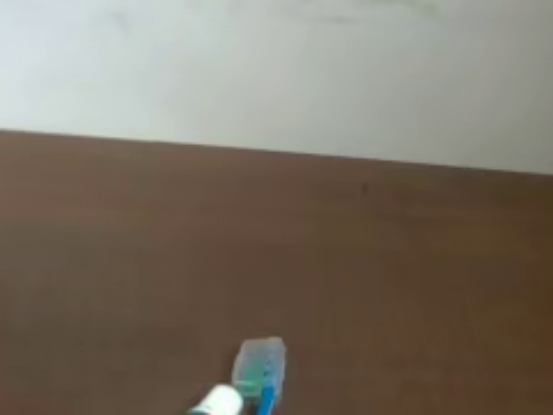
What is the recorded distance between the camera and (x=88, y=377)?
363mm

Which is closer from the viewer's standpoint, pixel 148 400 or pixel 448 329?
pixel 148 400

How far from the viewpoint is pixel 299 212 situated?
540 mm

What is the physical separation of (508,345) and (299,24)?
298 millimetres

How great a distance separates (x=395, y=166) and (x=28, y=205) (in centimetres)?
29.6

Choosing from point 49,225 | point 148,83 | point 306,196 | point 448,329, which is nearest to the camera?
point 448,329

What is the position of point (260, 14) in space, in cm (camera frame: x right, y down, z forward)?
(-1.2, -14.8, 58.0)

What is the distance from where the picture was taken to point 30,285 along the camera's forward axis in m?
0.426

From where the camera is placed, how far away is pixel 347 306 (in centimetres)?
44.0

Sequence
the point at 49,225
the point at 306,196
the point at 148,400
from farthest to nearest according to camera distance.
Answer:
the point at 306,196 > the point at 49,225 > the point at 148,400

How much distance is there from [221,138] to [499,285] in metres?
0.264

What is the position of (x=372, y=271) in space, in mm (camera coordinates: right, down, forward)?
(62, 42, 478)

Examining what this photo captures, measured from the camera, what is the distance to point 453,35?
23.30 inches

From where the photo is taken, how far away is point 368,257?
49.2cm

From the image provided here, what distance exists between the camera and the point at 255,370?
357 millimetres

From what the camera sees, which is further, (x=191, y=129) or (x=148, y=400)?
(x=191, y=129)

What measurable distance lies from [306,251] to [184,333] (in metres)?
0.120

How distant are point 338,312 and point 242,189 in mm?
165

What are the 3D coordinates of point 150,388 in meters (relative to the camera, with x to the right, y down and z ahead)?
(-0.061, 0.088, 0.360)

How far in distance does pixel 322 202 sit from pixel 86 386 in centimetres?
25.1

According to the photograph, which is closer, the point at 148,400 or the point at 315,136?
the point at 148,400

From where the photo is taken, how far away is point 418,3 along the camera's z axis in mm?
579

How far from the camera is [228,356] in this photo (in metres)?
0.387
